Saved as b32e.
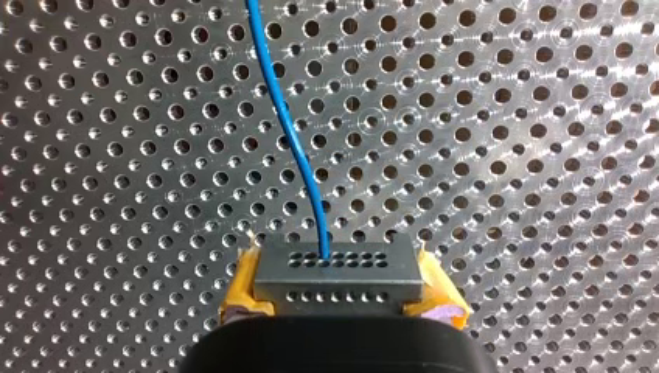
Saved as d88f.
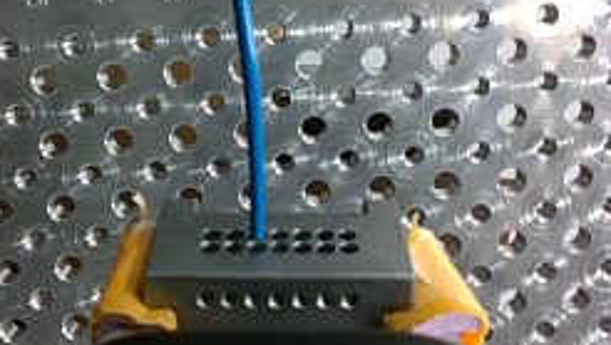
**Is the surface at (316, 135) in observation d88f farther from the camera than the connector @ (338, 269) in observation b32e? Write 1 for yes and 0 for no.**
1

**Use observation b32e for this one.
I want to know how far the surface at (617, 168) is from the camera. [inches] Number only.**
10.3

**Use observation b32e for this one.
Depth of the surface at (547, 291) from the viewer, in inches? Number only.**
11.4

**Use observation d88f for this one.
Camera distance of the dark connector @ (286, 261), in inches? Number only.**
4.4

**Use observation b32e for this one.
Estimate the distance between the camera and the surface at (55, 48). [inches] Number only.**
10.3

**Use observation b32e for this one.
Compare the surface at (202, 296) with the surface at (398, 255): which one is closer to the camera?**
surface at (398, 255)

